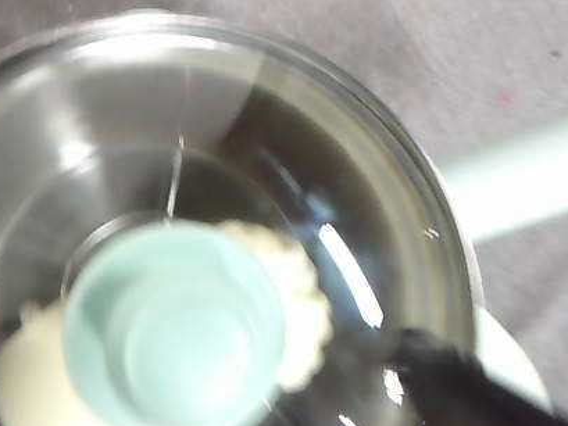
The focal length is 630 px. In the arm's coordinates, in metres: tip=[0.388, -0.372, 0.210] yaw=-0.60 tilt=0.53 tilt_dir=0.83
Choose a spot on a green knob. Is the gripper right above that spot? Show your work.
Green knob: at (174, 344)
Going straight down, the gripper lands at: (196, 350)
Offset right in the picture ≈ -0.005 m
Offset up in the picture ≈ 0.002 m
Picture right, in the arm's axes = (cos(yaw), sin(yaw)) = (cos(-0.60), sin(-0.60)) = (0.825, -0.565)
Picture up, in the arm's axes = (-sin(yaw), cos(yaw)) = (0.565, 0.825)
Move = offset right × picture right + offset up × picture up = -0.005 × (0.825, -0.565) + 0.002 × (0.565, 0.825) = (-0.003, 0.004) m
Goal = tip + move = (0.388, -0.372) + (-0.003, 0.004) = (0.385, -0.368) m
Distance to move = √((-0.003)² + 0.004²) = 0.005 m
Lined up (within 0.02 m)? 0.005 < 0.02, so yes
